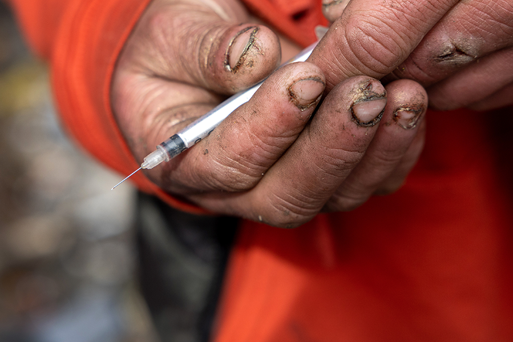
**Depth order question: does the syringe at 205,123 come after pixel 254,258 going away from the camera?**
No

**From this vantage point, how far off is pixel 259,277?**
Approx. 218 millimeters

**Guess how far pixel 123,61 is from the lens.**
Approx. 200 millimeters

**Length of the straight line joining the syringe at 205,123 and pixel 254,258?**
Approx. 76 millimeters

